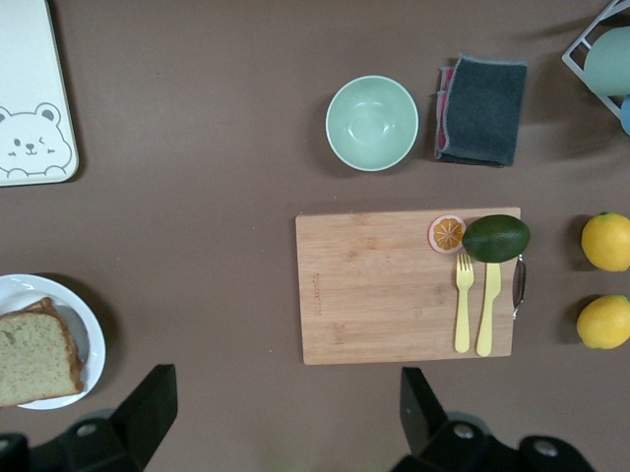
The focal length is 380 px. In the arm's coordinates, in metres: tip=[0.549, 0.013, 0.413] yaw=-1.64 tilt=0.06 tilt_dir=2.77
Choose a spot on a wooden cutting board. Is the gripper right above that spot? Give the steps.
Wooden cutting board: pixel (379, 292)
Where the gripper would land: (312, 230)
Gap right in the picture ≈ 0.101 m
Gap up in the picture ≈ -0.097 m
Picture right, in the arm's axes = (cos(yaw), sin(yaw)) = (cos(-1.64), sin(-1.64)) = (-0.069, -0.998)
Picture up, in the arm's axes = (-sin(yaw), cos(yaw)) = (0.998, -0.069)
Move = gap right * picture right + gap up * picture up = 0.101 * (-0.069, -0.998) + (-0.097) * (0.998, -0.069) = (-0.104, -0.094) m
New position = tip + move = (0.549, 0.013) + (-0.104, -0.094) = (0.445, -0.081) m
Distance to move = sqrt((-0.104)^2 + (-0.094)^2) = 0.140 m
Lined up (within 0.02 m)? 0.140 >= 0.02, so no
